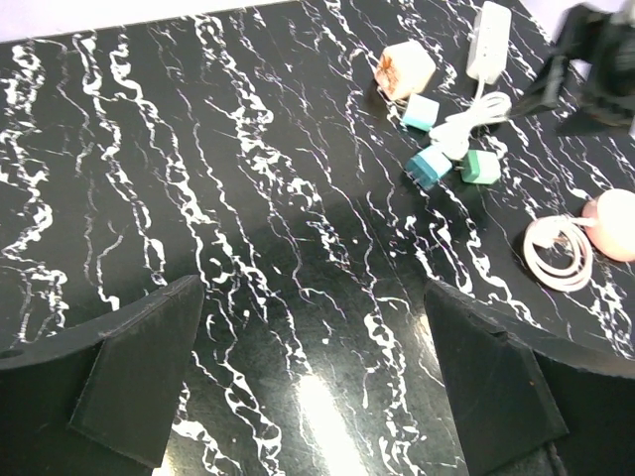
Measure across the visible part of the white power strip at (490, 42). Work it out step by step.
True span ~ 5.7 cm
Edges: (472, 40), (507, 45)
Span in pixels = sqrt((507 - 472)**2 + (45 - 40)**2) = 35 px
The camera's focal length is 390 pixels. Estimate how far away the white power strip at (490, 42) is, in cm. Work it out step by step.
Depth = focal length * true span / span in pixels = 390 * 5.7 / 35 = 63.5 cm
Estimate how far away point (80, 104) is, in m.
0.474
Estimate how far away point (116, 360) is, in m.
0.086
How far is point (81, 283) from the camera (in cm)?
39.6
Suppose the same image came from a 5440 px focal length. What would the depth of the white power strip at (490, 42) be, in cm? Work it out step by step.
Depth = focal length * true span / span in pixels = 5440 * 5.7 / 35 = 885.9 cm
